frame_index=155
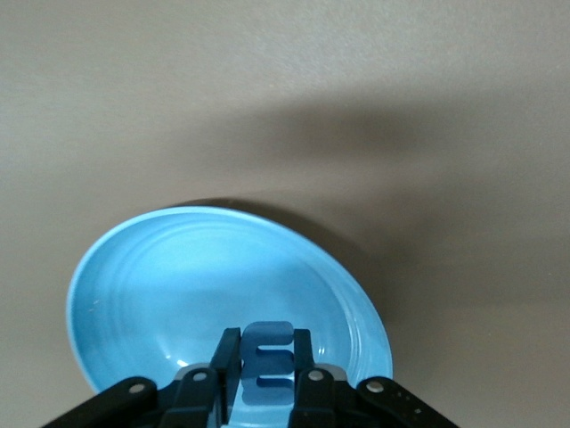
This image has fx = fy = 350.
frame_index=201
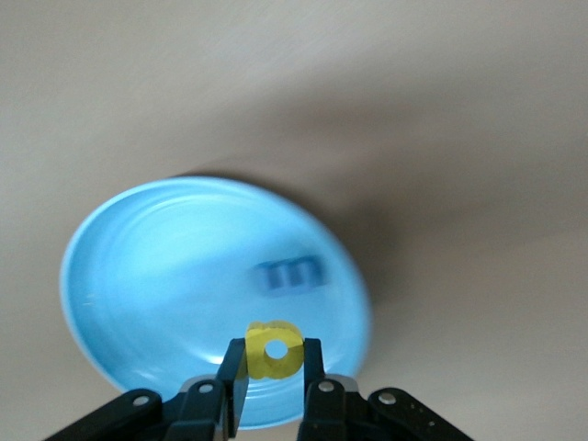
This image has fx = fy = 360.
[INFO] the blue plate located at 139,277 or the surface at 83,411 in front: blue plate located at 139,277
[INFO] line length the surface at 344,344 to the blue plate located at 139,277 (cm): 14.8
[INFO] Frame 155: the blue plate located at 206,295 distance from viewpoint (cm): 21.4
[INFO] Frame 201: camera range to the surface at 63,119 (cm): 21.2
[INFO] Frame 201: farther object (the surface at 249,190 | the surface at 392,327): surface at 392,327
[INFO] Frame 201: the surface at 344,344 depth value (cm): 23.8
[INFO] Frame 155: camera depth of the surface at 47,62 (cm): 18.4
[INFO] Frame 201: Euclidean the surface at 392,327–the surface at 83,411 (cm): 28.3
